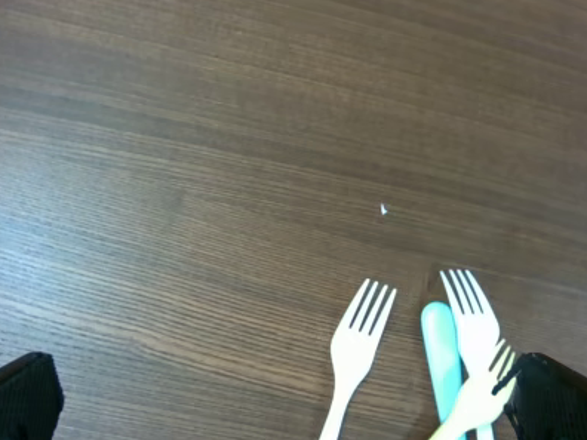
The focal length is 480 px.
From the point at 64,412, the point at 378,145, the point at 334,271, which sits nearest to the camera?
the point at 64,412

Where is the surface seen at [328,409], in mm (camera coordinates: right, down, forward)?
(20, 109, 279)

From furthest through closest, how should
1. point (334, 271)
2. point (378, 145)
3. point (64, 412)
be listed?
1. point (378, 145)
2. point (334, 271)
3. point (64, 412)

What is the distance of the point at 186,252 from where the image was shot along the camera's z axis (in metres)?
0.29

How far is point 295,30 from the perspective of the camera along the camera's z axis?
1.161ft

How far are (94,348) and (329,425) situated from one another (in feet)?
0.46

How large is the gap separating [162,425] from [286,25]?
28.0 centimetres

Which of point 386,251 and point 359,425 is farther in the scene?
point 386,251

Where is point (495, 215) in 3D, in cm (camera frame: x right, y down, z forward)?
(13.9, -0.3, 33.2)

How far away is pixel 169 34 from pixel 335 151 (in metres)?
0.14

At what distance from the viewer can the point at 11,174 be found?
292mm

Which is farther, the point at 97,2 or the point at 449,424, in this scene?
the point at 97,2

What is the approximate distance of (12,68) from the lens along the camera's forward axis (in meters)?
0.31

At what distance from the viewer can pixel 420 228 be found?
0.32 meters

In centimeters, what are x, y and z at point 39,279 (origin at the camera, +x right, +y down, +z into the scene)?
(-14.7, 3.4, 27.7)

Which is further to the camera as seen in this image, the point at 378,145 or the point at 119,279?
the point at 378,145

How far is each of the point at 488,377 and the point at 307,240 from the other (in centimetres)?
13.4

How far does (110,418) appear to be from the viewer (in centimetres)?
26.1

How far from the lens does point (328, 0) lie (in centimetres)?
36.6

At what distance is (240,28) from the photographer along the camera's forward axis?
1.140 feet

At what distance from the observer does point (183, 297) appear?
0.938 ft

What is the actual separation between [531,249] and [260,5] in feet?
0.86

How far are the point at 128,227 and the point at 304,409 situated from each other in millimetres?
150
